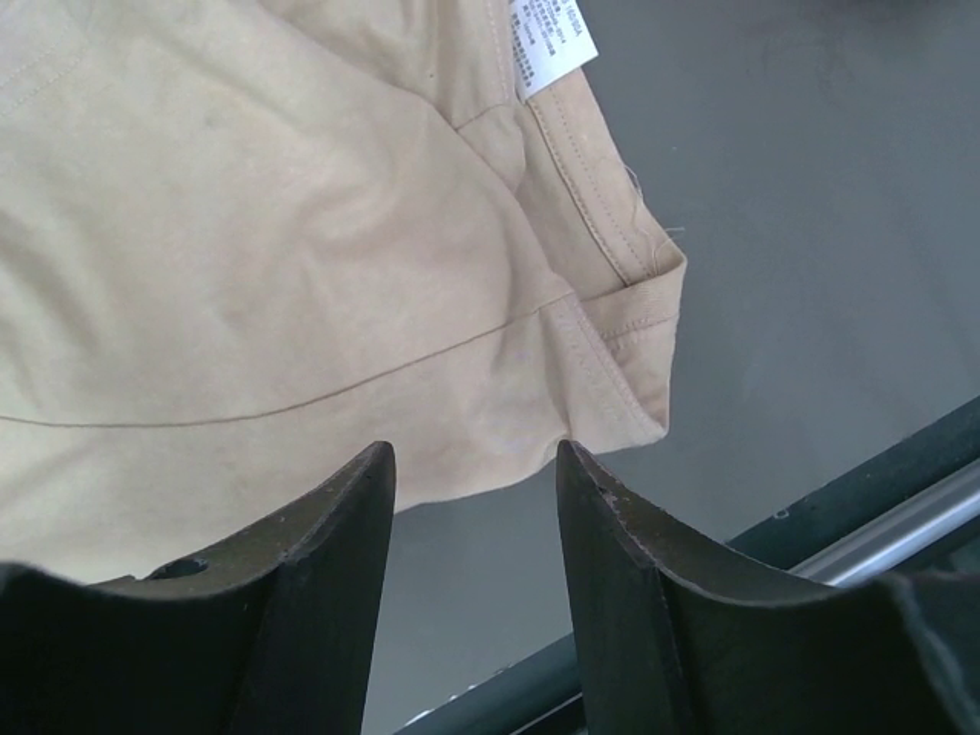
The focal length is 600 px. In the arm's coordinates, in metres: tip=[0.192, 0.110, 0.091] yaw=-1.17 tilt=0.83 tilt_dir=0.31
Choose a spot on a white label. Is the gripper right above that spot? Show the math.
White label: pixel (553, 42)
Going straight down, the gripper lands at: (456, 415)
Offset right in the image ≈ 0.032 m
Offset up in the image ≈ 0.134 m
Image right, in the arm's axes = (cos(yaw), sin(yaw)) = (cos(-1.17), sin(-1.17)) = (0.390, -0.921)
Image up, in the arm's axes = (-sin(yaw), cos(yaw)) = (0.921, 0.390)
Move = offset right * image right + offset up * image up = 0.032 * (0.390, -0.921) + 0.134 * (0.921, 0.390) = (0.136, 0.023) m
New position = tip + move = (0.192, 0.110) + (0.136, 0.023) = (0.328, 0.133) m
Length of the move = sqrt(0.136^2 + 0.023^2) = 0.138 m
Lined up (within 0.02 m)? 0.138 >= 0.02, so no
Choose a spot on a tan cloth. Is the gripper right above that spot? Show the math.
Tan cloth: pixel (297, 238)
Going straight down, the gripper lands at: (456, 415)
Offset right in the image ≈ -0.058 m
Offset up in the image ≈ 0.065 m
Image right, in the arm's axes = (cos(yaw), sin(yaw)) = (cos(-1.17), sin(-1.17)) = (0.390, -0.921)
Image up, in the arm's axes = (-sin(yaw), cos(yaw)) = (0.921, 0.390)
Move = offset right * image right + offset up * image up = -0.058 * (0.390, -0.921) + 0.065 * (0.921, 0.390) = (0.037, 0.079) m
New position = tip + move = (0.192, 0.110) + (0.037, 0.079) = (0.229, 0.189) m
Length of the move = sqrt(0.037^2 + 0.079^2) = 0.087 m
Lined up (within 0.02 m)? 0.087 >= 0.02, so no
